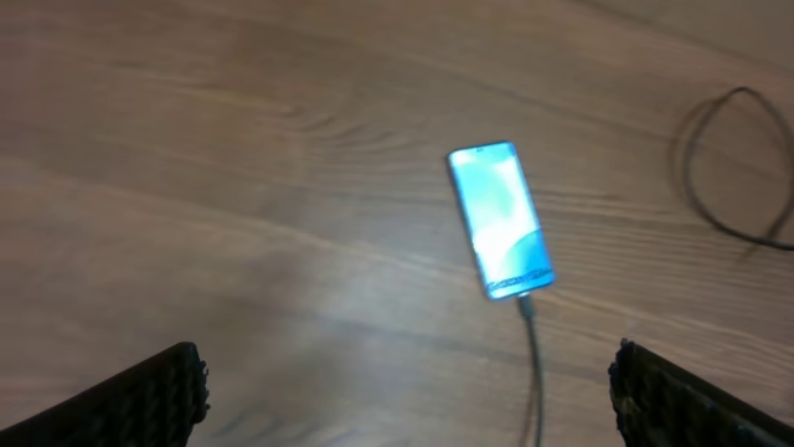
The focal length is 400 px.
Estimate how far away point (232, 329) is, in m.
0.349
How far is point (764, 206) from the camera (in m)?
0.497
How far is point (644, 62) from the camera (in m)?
0.509
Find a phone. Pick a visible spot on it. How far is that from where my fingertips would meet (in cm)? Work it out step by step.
Where the fingertips would meet: at (393, 367), depth ≈ 9.5 cm
Phone: at (494, 198), depth ≈ 41.6 cm
Ahead = object depth − fingertip depth = 41.6 − 9.5 = 32.1 cm
Right of the fingertips ≈ 10.0 cm
Down from the fingertips ≈ -6.1 cm
Straight-line distance = √(ahead² + right² + down²) = √(32.1² + 10.0² + (-6.1)²) = 34.2 cm
